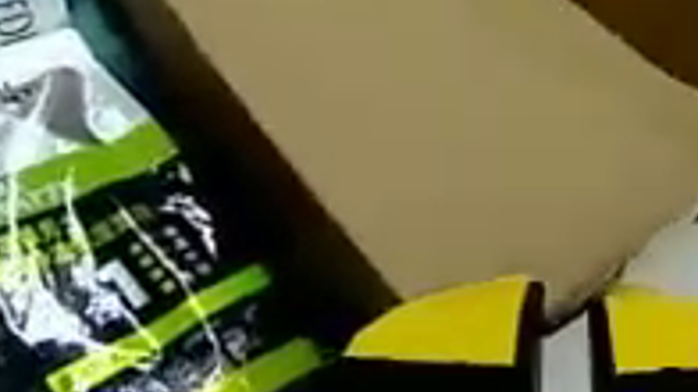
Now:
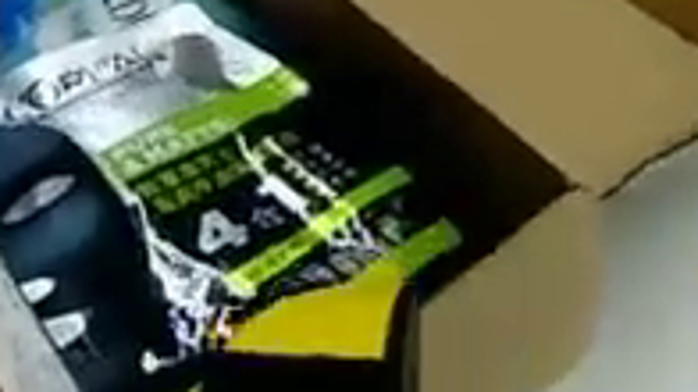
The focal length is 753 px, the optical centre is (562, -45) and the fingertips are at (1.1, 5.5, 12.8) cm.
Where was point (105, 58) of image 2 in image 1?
out of view
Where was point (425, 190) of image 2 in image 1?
[281, 300]
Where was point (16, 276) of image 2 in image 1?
out of view
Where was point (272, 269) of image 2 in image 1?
[101, 373]
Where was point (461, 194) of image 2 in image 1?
[323, 306]
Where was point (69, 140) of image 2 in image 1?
out of view
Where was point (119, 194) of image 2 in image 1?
out of view
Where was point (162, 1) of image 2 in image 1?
[48, 20]
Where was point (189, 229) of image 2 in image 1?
[18, 311]
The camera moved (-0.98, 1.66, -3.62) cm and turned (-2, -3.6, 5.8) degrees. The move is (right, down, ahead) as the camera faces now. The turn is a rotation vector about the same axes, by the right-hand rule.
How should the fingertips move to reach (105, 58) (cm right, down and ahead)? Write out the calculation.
Match in image 1: out of view, so can't triangulate
Estimated depth ≈ 23.3 cm
Right of the camera ≈ -16.5 cm
Down from the camera ≈ 3.7 cm
From the fingertips = (right, down, depth) - fingertips = (-16.5, 3.7, 23.3) - (1.1, 5.5, 12.8) = (-17.6, -1.8, 10.5) cm
Would the fingertips close on that exact spot? no
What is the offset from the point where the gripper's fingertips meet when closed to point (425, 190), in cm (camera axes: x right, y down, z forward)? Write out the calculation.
Match in image 1: (281, 300)
Lens distortion: too large to triangulate
Estimated depth ≈ 19.9 cm
Right of the camera ≈ -3.8 cm
Down from the camera ≈ 6.5 cm
From the fingertips = (right, down, depth) - fingertips = (-3.8, 6.5, 19.9) - (1.1, 5.5, 12.8) = (-4.9, 1.0, 7.1) cm
Would the fingertips close on that exact spot? no
